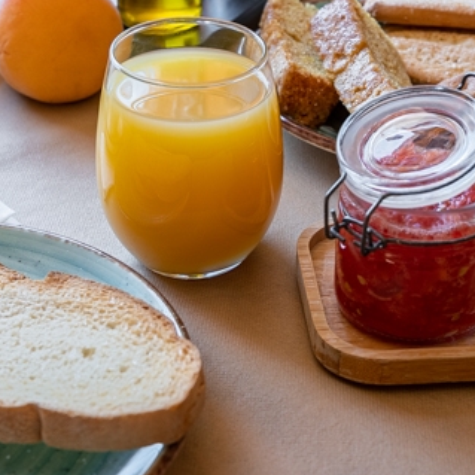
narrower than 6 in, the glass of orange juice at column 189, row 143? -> yes
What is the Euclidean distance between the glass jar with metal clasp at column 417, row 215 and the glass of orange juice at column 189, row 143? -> 4.1 in
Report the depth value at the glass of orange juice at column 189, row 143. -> 28.0 in
